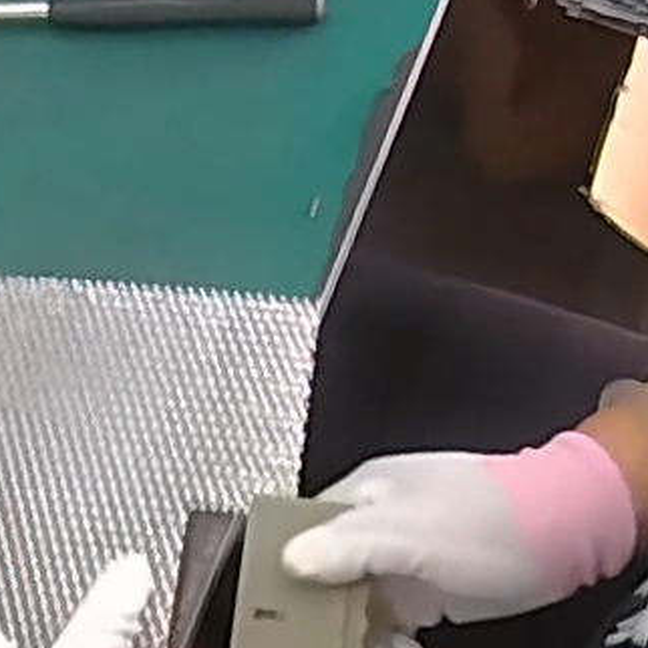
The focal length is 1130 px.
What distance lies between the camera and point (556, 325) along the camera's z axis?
2.292 feet

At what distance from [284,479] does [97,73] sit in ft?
0.744

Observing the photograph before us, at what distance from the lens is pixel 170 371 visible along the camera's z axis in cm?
47.7

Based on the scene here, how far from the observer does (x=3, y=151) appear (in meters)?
0.548

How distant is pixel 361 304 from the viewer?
2.289 feet

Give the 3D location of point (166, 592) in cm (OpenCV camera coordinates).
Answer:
(-5.9, 9.9, 44.4)

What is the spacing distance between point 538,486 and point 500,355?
25.1 cm

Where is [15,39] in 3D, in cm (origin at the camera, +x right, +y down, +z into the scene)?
(-15.1, -13.9, 54.7)

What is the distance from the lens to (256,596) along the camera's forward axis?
43.9 cm

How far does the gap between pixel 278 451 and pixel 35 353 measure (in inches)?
4.35

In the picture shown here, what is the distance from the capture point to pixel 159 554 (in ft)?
1.476

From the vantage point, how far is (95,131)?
0.553 m

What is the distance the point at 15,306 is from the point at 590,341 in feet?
1.175

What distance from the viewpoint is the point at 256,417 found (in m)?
0.471

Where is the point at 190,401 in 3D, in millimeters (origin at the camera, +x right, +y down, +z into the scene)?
(-54, 30, 474)

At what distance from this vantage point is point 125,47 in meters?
0.550

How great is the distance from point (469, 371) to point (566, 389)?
0.059 metres
